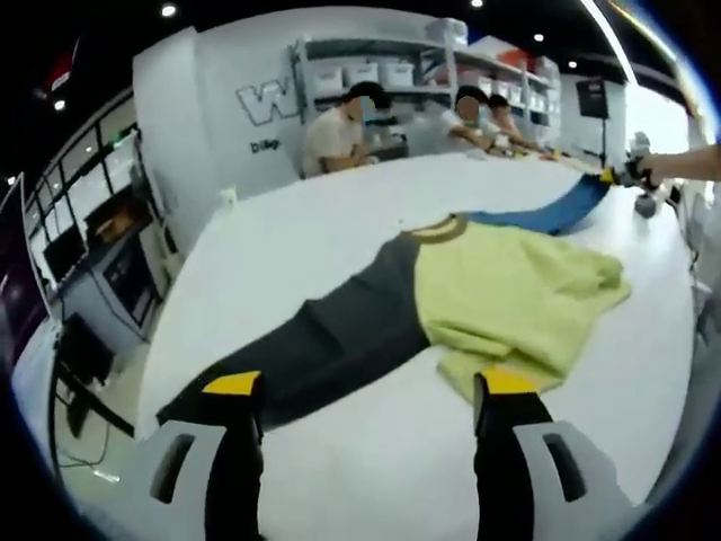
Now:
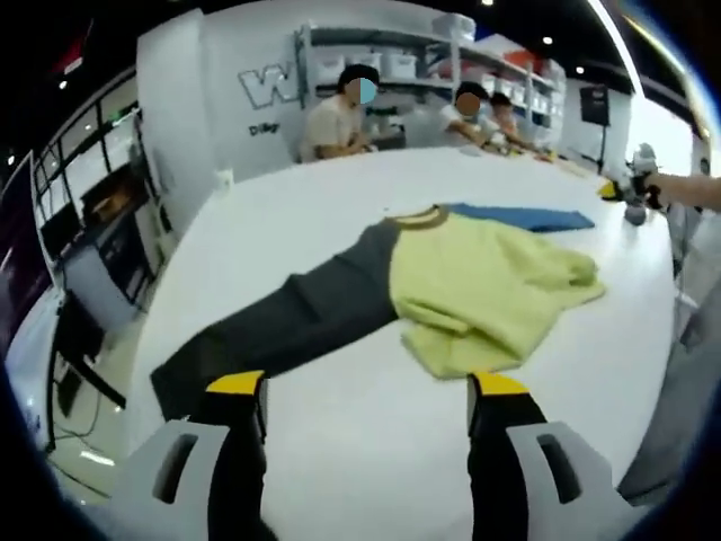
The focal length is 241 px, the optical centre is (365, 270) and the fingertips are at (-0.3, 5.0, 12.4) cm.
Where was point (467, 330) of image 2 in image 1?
[507, 353]
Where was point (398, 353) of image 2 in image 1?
[434, 383]
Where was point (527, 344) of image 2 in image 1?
[567, 359]
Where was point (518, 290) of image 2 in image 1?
[550, 300]
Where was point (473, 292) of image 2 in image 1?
[506, 308]
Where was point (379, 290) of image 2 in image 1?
[405, 313]
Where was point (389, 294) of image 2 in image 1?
[417, 318]
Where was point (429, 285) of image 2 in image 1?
[457, 304]
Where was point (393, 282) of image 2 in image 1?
[420, 303]
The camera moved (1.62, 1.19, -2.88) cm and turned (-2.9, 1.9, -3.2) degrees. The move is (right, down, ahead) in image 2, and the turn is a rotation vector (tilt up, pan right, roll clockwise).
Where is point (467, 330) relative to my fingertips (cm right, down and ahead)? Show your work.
Match in image 1: (507, 353)
Lens distortion: too large to triangulate
Depth by eye ≈ 23.1 cm
Right of the camera ≈ 10.6 cm
Down from the camera ≈ 6.3 cm
From the fingertips = (right, down, depth) - fingertips = (10.6, 6.3, 23.1) - (-0.3, 5.0, 12.4) = (10.9, 1.3, 10.7) cm
If I closed now, would that point be between the fingertips? no
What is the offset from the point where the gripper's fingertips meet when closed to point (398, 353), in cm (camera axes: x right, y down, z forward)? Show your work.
Match in image 1: (434, 383)
Lens distortion: too large to triangulate
Depth by eye ≈ 22.8 cm
Right of the camera ≈ 3.2 cm
Down from the camera ≈ 8.2 cm
From the fingertips = (right, down, depth) - fingertips = (3.2, 8.2, 22.8) - (-0.3, 5.0, 12.4) = (3.5, 3.2, 10.4) cm
If I closed now, would that point be between the fingertips? no
